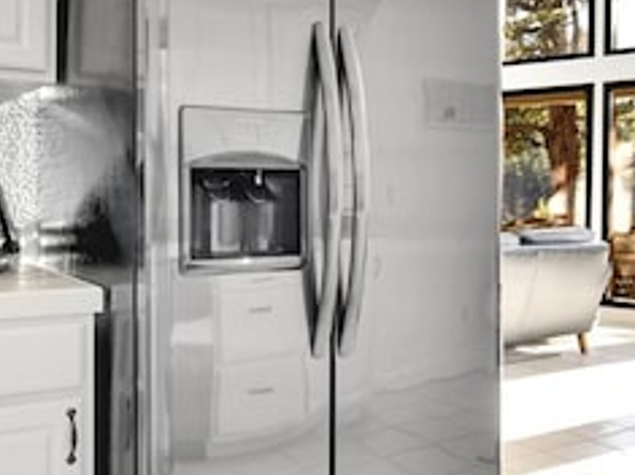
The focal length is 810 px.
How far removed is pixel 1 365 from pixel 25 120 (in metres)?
0.95

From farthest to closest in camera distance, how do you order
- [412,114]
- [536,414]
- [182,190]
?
[536,414]
[412,114]
[182,190]

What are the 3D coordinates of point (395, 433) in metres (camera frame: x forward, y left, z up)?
(1.87, -0.17, -0.44)

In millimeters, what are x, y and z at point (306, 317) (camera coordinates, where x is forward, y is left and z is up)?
(1735, 28, -169)

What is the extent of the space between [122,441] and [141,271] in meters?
0.38

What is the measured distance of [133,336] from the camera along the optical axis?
1604 millimetres

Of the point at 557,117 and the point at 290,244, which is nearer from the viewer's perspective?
the point at 290,244

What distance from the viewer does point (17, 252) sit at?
2158 mm

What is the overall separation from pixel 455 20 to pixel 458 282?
61 centimetres

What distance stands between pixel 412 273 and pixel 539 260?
3.60m

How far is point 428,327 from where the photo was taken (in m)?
1.92

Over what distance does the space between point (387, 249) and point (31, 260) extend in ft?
3.59

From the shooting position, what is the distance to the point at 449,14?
1.92m

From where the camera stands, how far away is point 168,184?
1.57m

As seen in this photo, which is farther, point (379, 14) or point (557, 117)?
point (557, 117)

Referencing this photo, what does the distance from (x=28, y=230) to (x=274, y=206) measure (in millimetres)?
939

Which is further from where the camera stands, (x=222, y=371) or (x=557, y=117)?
(x=557, y=117)

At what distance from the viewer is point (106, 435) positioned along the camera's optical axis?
1770mm

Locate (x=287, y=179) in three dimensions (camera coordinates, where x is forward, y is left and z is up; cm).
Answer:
(172, 7, 12)

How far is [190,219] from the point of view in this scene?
1.61 meters

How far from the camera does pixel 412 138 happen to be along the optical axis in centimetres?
187

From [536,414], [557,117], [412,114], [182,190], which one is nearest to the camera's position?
[182,190]

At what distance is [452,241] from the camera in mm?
1949
